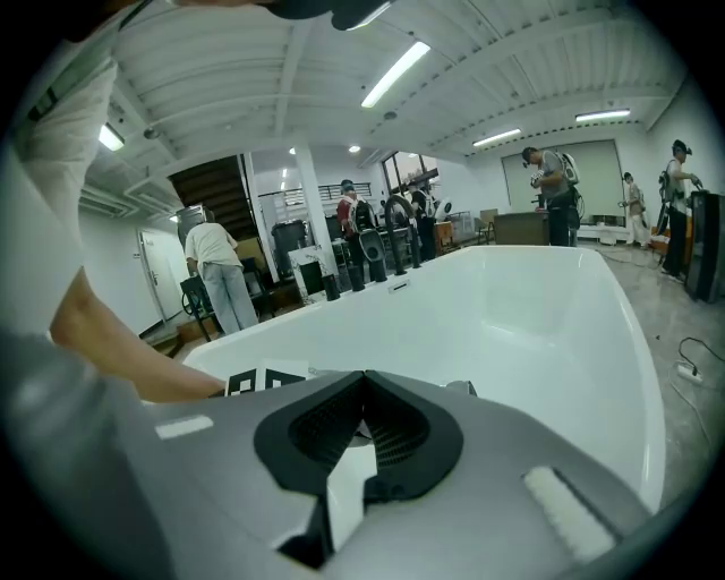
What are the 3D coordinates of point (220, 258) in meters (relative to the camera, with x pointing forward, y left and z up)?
(1.220, 1.277, 0.236)

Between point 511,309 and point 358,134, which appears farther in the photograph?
point 358,134

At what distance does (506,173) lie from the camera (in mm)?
3447

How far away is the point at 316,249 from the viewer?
7.249 ft

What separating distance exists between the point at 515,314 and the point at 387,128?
374.9 centimetres

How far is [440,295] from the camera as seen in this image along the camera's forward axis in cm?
74.3

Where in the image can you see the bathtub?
(532, 317)

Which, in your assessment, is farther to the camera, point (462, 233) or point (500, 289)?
point (462, 233)

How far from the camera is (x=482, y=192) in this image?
4255 millimetres

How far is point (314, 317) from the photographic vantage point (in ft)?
1.637

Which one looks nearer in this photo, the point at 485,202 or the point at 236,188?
the point at 236,188

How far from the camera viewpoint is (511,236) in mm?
1239

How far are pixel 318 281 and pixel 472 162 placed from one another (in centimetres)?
583.6

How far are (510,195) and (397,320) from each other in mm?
5735

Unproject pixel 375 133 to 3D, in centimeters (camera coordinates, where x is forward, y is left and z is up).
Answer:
(270.2, -20.4, 303.7)

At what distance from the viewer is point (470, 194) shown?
4.560 meters

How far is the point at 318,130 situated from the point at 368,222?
6.614 feet

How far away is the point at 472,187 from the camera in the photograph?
4425 millimetres
